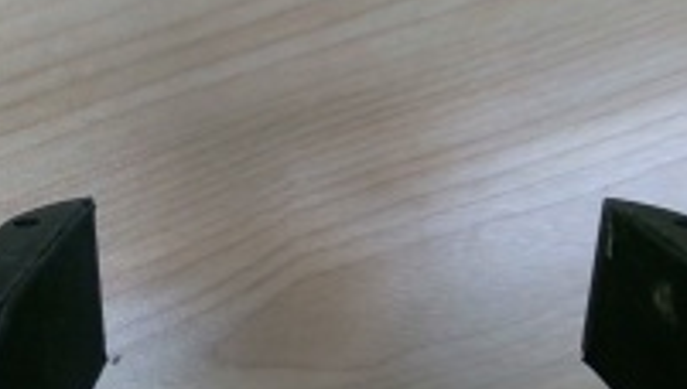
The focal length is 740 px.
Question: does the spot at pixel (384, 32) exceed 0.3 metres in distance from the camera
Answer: no

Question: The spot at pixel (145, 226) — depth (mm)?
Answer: 140 millimetres

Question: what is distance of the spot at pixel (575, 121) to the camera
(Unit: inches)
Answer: 5.8 inches

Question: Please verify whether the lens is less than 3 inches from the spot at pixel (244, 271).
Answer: no

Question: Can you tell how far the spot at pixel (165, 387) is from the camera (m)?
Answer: 0.146 metres

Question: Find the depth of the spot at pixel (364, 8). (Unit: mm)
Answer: 139 millimetres

